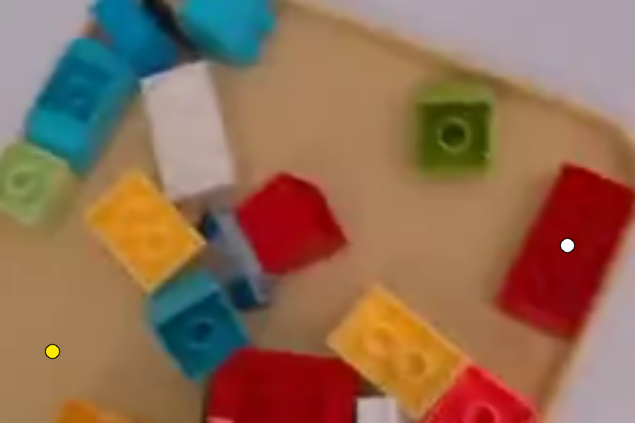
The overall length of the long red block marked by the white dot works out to 6.6cm.
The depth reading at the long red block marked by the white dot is 33.2cm.
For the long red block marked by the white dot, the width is 3.4cm.
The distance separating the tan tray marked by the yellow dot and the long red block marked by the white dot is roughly 22.4cm.
